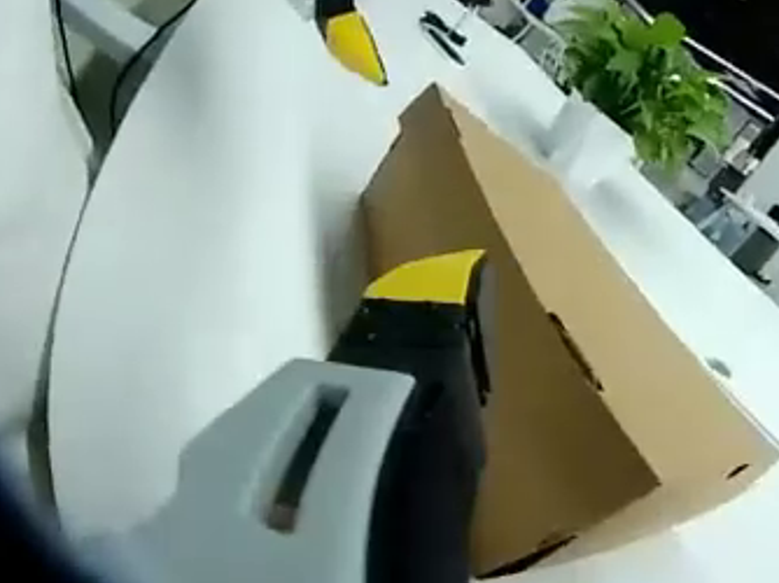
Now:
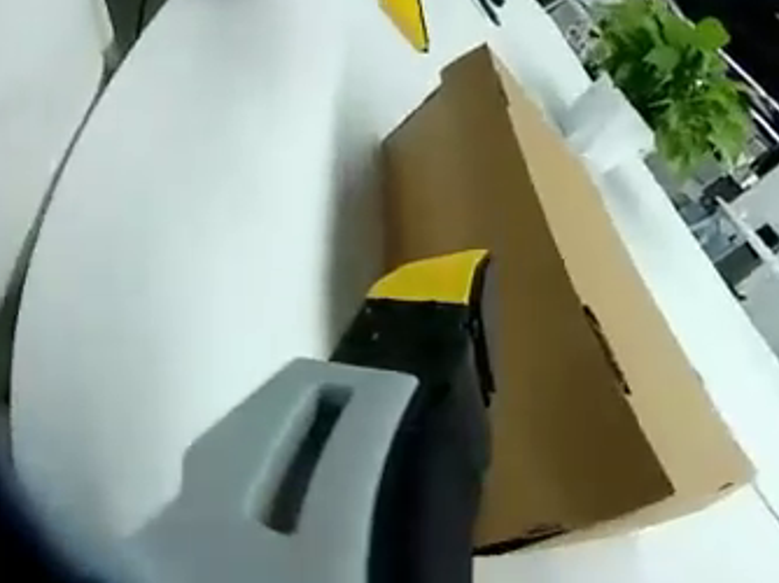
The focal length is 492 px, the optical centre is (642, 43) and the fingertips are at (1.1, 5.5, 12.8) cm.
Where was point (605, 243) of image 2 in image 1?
[588, 260]
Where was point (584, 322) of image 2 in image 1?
[553, 331]
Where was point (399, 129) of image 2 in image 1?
[371, 185]
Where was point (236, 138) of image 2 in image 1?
[218, 226]
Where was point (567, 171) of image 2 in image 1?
[541, 194]
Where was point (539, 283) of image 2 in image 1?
[518, 297]
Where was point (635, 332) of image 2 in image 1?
[623, 345]
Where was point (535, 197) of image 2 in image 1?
[497, 227]
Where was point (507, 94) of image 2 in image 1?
[461, 129]
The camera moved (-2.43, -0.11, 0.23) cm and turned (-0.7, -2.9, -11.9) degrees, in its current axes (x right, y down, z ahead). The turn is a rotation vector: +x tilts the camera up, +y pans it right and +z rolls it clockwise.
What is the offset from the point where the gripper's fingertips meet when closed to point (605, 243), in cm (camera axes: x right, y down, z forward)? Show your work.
Match in image 1: (588, 260)
Lens distortion: too large to triangulate
Estimated depth: about 29.8 cm
Right of the camera: about -2.4 cm
Down from the camera: about 12.9 cm
From the fingertips = (right, down, depth) - fingertips = (-2.4, 12.9, 29.8) - (1.1, 5.5, 12.8) = (-3.5, 7.4, 17.0) cm
Between the fingers? no
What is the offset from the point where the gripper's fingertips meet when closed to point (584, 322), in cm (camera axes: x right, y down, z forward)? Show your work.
Match in image 1: (553, 331)
Lens distortion: too large to triangulate
Estimated depth: about 15.8 cm
Right of the camera: about -2.1 cm
Down from the camera: about 10.2 cm
From the fingertips = (right, down, depth) - fingertips = (-2.1, 10.2, 15.8) - (1.1, 5.5, 12.8) = (-3.2, 4.7, 3.0) cm
Between the fingers? no
